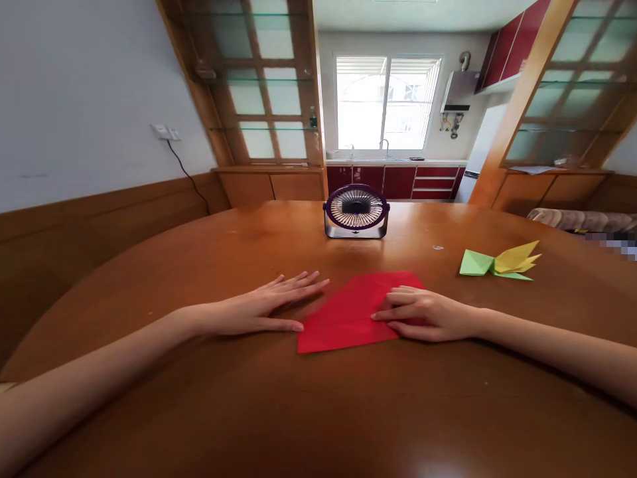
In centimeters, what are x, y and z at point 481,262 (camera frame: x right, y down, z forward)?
(32.9, 6.2, 37.9)

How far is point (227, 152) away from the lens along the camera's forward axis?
6.263ft

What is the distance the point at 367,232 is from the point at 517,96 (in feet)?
6.413

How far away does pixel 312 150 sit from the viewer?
5.848 feet

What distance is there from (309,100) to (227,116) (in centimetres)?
67.9

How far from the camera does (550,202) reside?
155.4 cm

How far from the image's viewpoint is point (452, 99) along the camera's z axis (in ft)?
8.797

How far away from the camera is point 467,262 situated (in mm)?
384

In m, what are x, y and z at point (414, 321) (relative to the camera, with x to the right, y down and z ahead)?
(0.124, 0.142, 0.255)

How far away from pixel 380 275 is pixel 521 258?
27.4 centimetres

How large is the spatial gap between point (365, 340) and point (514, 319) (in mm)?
183

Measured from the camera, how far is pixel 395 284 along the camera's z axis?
348 millimetres

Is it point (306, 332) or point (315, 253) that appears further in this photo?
point (315, 253)

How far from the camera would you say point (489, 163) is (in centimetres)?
166.6

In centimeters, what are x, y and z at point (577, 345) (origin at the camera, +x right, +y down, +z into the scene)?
(26.6, 14.6, 17.6)

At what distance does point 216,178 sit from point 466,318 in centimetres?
197.4

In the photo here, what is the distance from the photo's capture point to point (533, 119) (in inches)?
53.29

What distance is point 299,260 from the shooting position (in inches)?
18.49

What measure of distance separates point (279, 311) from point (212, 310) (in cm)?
9.7
